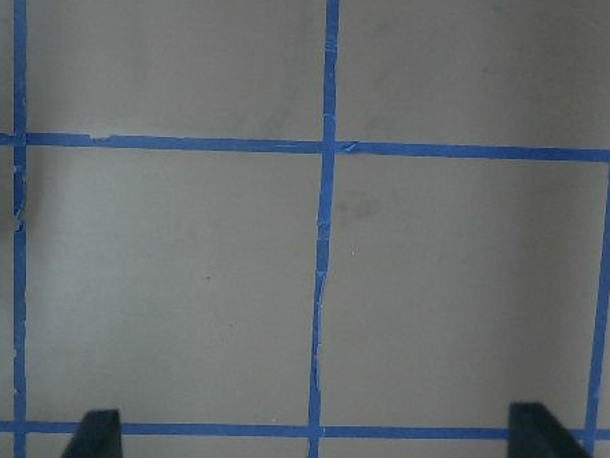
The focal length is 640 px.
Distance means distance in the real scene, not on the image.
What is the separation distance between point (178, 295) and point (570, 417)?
35.1cm

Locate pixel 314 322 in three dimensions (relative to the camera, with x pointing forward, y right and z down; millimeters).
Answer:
(533, 8, 77)

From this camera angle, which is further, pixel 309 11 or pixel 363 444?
pixel 363 444

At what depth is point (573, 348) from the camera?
1.836 ft

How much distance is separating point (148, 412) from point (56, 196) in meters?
0.193

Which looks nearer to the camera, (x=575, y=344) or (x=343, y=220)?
(x=343, y=220)

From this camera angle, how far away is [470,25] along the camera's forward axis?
1.654 ft

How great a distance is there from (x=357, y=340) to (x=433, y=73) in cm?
22.7

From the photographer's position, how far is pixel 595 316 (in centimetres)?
55.7

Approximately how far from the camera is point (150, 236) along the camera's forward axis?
50.6 centimetres

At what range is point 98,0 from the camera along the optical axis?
0.471m

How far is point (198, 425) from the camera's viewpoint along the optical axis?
53.8 centimetres

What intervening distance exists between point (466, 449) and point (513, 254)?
0.566ft

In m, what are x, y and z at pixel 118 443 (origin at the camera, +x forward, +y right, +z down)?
(0.145, -0.042, 0.049)

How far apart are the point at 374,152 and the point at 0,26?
1.010 feet

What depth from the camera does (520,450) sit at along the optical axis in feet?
0.475

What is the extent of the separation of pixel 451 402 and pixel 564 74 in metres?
0.286

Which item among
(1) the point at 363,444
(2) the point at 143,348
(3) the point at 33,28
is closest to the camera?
(3) the point at 33,28

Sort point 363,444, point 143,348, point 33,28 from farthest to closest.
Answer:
point 363,444 > point 143,348 > point 33,28

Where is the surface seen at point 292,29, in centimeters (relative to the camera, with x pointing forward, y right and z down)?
(49.0, -1.0, -15.6)

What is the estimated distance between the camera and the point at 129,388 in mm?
526

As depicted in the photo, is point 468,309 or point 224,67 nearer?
point 224,67

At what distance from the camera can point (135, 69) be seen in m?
0.483
